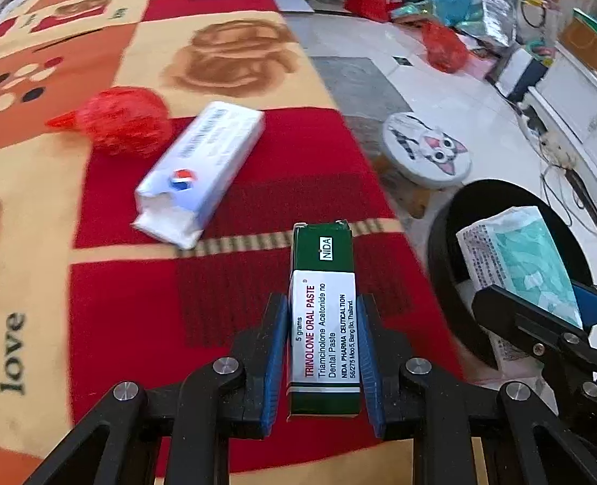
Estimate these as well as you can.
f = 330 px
nearest to cam (point (577, 69)|point (541, 99))	point (577, 69)
nearest to cam (point (362, 23)|point (193, 172))	point (193, 172)
nearest to cam (point (565, 331)|point (366, 57))	point (565, 331)
point (186, 106) camera depth	273 mm
